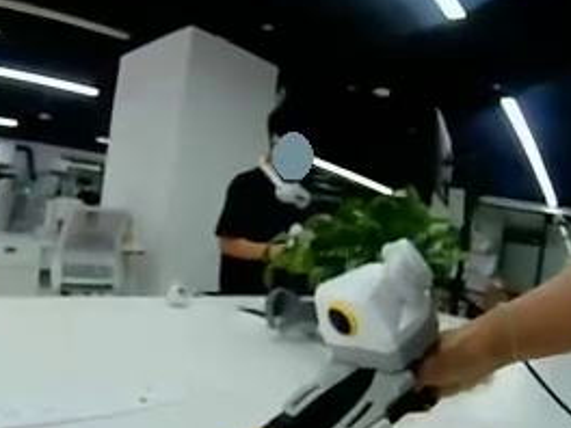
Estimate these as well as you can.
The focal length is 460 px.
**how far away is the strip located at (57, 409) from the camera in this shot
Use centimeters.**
38.9 centimeters

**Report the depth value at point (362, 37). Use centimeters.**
357.9 centimeters

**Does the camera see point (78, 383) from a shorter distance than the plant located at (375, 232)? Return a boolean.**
True

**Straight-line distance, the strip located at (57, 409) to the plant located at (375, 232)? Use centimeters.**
59.6 centimeters

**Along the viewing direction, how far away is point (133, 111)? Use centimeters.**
370.9 centimeters

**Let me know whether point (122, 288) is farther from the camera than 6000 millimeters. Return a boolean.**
False

